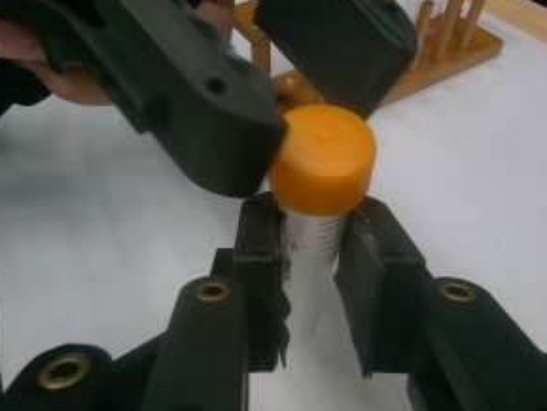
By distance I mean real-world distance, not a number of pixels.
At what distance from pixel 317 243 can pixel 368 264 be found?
1.5 centimetres

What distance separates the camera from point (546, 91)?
345 millimetres

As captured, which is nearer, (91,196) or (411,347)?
(411,347)

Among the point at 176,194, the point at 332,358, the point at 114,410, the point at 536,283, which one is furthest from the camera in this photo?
the point at 176,194

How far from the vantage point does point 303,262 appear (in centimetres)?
9.7

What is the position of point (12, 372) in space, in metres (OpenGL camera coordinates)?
(-0.139, -0.089, -0.216)

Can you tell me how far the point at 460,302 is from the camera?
0.07m

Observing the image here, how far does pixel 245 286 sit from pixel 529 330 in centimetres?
21.0

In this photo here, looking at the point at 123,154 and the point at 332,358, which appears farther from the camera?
the point at 123,154

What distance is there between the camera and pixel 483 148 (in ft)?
1.01

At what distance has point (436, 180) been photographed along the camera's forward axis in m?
0.29

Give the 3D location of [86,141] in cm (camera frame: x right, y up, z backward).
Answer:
(-15.0, 5.1, -32.6)

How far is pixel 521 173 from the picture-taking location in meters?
0.29

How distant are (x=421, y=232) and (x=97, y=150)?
0.804 feet

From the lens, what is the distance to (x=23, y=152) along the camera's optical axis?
0.32 m

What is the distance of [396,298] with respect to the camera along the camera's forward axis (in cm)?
7.6

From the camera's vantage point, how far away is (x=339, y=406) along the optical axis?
0.20 meters

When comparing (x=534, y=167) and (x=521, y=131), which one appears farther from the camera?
(x=521, y=131)

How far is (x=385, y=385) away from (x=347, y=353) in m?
0.02

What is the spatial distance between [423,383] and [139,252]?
21.6cm

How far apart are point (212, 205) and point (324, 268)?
190mm

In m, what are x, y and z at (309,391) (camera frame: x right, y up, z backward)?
(0.018, -0.093, -0.206)

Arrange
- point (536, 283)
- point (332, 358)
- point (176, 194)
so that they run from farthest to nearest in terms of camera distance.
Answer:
point (176, 194), point (536, 283), point (332, 358)
